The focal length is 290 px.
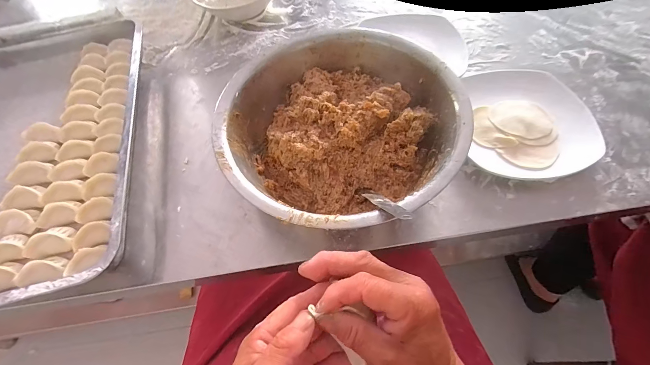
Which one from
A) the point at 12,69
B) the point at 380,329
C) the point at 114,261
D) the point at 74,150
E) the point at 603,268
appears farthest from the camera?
the point at 12,69

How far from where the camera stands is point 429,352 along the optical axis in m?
0.181

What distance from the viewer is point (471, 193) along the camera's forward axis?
1.169 feet

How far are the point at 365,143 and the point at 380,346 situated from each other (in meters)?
0.230

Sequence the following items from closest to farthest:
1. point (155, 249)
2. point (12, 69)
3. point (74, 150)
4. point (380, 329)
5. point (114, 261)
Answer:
1. point (380, 329)
2. point (114, 261)
3. point (155, 249)
4. point (74, 150)
5. point (12, 69)

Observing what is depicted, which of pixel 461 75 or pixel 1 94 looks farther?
pixel 1 94

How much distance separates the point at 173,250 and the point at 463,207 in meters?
0.356

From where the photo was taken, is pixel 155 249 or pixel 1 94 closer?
pixel 155 249

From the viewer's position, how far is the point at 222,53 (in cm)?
52.0

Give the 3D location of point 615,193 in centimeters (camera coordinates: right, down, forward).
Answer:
(33.7, 1.3, 33.7)

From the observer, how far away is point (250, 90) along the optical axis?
1.240ft

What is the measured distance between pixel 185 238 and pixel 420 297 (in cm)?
29.0

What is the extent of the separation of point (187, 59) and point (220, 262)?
1.272 feet

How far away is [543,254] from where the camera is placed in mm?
730

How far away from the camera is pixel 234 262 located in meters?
0.339

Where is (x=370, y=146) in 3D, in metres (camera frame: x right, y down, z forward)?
(0.056, -0.045, 0.356)

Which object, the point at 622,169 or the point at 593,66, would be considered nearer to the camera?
the point at 622,169

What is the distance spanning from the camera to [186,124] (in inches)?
17.94

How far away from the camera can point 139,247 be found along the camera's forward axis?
14.38 inches

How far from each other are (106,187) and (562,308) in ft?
3.234

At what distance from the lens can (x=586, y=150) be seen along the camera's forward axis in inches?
13.75

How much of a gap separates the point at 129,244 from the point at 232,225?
13.2 centimetres

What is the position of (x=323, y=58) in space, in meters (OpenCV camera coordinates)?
(-0.002, -0.176, 0.414)
